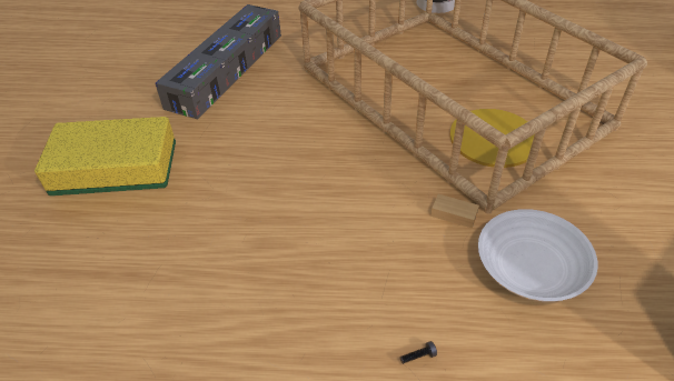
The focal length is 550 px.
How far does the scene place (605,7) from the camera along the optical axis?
0.766 m

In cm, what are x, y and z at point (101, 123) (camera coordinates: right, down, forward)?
(-22.7, -6.4, 55.1)

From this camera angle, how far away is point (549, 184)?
1.704 feet

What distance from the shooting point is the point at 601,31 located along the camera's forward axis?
71.9cm

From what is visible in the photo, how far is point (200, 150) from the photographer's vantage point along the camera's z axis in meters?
0.569

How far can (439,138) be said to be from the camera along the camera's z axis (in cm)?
57.3

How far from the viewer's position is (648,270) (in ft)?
1.459

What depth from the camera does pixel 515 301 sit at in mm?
428

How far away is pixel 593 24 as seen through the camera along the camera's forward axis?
28.79 inches

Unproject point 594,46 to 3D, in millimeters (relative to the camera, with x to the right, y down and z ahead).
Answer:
(260, -146, 548)

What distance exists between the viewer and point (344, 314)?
0.425 m
